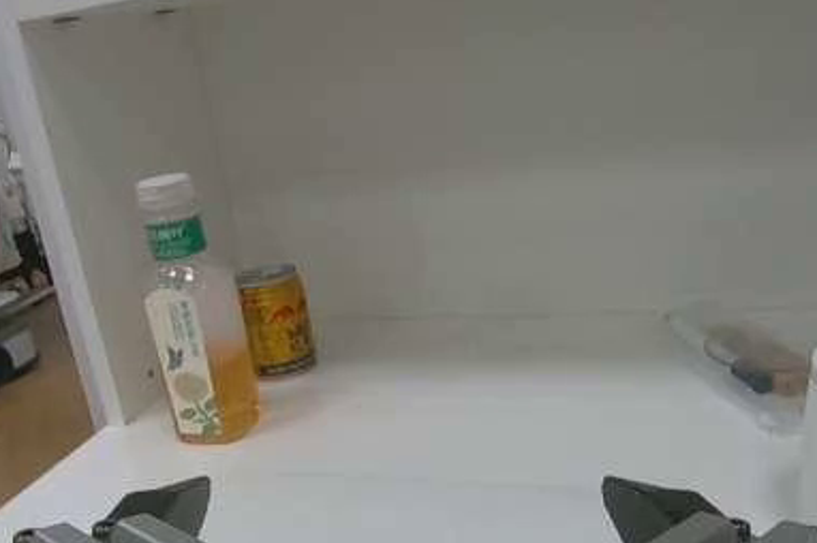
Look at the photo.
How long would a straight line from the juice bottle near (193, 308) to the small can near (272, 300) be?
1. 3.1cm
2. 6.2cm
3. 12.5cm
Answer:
3
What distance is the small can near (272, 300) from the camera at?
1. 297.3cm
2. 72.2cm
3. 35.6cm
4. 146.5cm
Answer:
2
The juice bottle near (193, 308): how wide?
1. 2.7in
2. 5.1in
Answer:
1
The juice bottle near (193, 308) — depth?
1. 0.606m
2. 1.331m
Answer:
1
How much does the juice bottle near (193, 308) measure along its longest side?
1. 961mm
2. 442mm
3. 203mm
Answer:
3
